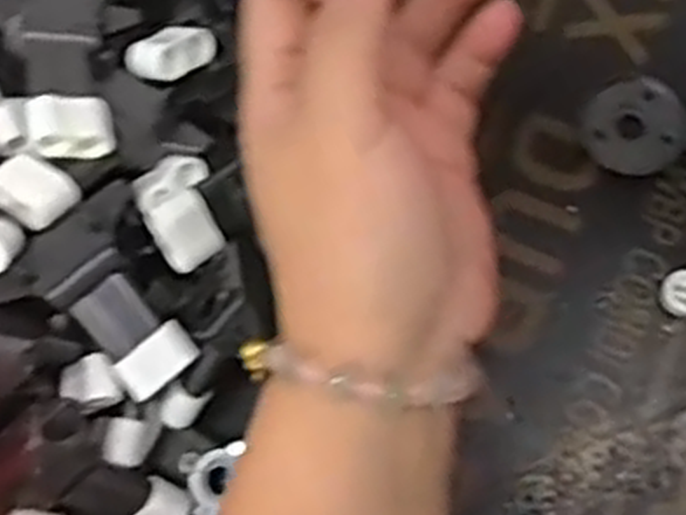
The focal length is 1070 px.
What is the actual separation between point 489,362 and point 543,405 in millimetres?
26

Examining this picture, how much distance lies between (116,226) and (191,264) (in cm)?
2.9

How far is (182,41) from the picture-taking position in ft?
1.235

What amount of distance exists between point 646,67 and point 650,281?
0.092 meters

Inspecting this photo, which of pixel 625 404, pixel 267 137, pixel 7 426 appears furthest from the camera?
pixel 625 404

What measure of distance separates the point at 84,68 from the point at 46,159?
38 mm

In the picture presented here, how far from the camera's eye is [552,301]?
0.412m

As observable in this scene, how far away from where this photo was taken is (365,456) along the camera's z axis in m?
0.304

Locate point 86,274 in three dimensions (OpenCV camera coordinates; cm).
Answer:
(-8.4, 0.6, 35.7)

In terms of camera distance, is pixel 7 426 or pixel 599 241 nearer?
pixel 7 426

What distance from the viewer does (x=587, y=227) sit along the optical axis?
42.1cm

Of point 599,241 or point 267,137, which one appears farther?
point 599,241

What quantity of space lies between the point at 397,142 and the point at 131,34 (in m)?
0.133

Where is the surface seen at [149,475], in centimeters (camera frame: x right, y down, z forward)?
(-6.8, 7.7, 38.1)

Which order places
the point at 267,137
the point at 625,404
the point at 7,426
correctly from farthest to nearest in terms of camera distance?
1. the point at 625,404
2. the point at 7,426
3. the point at 267,137

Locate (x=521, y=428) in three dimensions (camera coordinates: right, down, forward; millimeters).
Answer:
(67, 65, 401)

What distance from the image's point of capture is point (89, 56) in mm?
372

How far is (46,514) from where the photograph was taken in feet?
1.191

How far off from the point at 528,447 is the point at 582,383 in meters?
0.033

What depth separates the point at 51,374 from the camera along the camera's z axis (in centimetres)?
37.7

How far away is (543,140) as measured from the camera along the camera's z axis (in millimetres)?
431

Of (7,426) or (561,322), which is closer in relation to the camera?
(7,426)

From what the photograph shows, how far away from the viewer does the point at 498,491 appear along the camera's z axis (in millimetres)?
395
